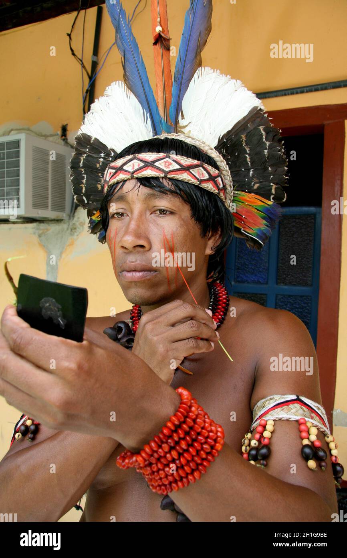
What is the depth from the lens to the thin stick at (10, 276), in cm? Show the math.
Edges: (22, 255), (15, 299)
Physical size across the view ≈ 8.8 cm
Apparent size = √((22 - 15)² + (299 - 255)²) = 45 px
Focal length ≈ 400 px
Depth = focal length · physical size / apparent size = 400 · 8.8 / 45 = 78.2 cm
